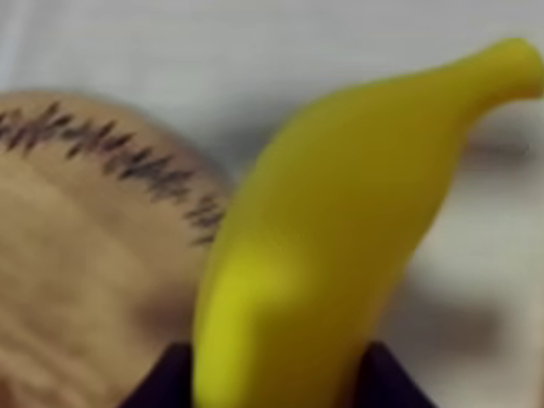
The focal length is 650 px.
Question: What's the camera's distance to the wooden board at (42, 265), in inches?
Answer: About 12 inches from the camera.

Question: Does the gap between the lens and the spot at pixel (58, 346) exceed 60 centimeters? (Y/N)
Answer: N

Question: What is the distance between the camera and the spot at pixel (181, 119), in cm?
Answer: Roughly 32 centimeters.

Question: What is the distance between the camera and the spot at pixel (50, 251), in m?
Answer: Its depth is about 0.32 meters.

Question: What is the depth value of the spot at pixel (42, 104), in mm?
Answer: Maybe 316 millimeters.

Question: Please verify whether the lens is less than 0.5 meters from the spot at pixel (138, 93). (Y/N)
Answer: Y

